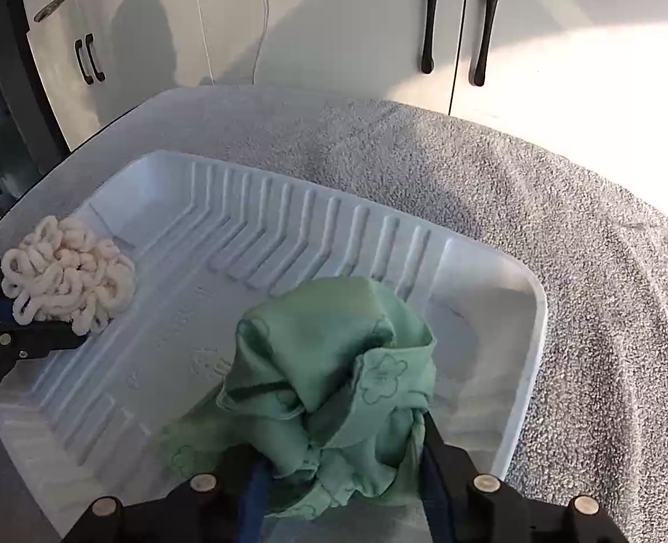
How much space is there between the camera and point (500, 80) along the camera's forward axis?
0.324 m

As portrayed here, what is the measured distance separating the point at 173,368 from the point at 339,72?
0.419 metres

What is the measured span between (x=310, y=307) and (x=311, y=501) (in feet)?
0.180

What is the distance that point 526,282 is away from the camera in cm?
13.1

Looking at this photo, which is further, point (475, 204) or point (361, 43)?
point (361, 43)

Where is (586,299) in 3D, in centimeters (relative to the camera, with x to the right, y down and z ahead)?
(14.4, 1.0, 16.2)

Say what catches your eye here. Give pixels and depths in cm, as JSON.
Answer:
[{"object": "crumpled green cloth", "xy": [332, 384], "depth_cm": 8.2}, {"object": "grey towel", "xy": [542, 231], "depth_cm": 20.1}]

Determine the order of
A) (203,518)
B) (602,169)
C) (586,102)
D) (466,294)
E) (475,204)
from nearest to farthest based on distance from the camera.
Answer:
(203,518) → (466,294) → (475,204) → (586,102) → (602,169)

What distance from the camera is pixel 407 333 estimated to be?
0.094 m

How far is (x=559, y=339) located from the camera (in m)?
0.148

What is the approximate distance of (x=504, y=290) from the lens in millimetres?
136

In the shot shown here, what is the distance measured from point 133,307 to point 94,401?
2.21 inches

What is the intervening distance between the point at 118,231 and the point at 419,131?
0.837 feet

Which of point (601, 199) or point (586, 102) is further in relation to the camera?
point (586, 102)

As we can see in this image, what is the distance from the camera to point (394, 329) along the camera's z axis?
0.302 ft

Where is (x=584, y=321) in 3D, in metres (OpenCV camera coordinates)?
(0.137, 0.021, 0.154)

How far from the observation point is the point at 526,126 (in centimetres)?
34.6

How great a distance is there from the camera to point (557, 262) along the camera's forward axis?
0.591 ft
